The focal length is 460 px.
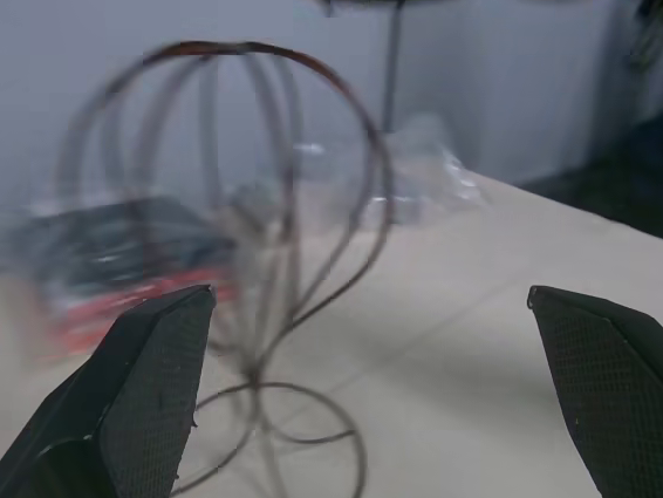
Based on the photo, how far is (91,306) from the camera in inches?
16.80

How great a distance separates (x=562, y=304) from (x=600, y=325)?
1.2 centimetres

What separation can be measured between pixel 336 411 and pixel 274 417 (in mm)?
50

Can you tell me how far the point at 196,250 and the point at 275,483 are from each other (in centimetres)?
28.2

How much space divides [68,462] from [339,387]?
354 mm

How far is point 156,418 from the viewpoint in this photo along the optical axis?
0.070 m

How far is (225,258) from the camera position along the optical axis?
531 millimetres

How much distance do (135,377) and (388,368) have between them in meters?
0.373

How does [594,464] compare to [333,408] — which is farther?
[333,408]

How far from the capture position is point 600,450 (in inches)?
3.00

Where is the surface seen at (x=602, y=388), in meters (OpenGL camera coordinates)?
(0.046, -0.023, -0.076)

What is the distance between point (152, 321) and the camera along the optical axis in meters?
0.073

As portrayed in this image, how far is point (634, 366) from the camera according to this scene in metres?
0.069

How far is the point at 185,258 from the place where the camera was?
0.498m

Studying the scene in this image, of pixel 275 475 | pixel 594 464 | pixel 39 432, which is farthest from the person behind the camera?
pixel 275 475

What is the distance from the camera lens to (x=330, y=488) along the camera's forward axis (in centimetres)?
30.8

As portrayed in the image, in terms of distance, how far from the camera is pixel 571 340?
86mm

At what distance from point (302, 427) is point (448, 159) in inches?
22.23

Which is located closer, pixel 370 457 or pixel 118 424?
pixel 118 424

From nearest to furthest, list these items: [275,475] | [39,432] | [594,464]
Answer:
[39,432] < [594,464] < [275,475]

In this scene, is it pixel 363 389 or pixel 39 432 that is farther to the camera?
pixel 363 389

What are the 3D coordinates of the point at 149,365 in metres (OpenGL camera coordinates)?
(-0.027, -0.017, -0.068)

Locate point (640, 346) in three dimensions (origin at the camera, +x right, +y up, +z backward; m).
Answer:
(0.047, -0.015, -0.069)
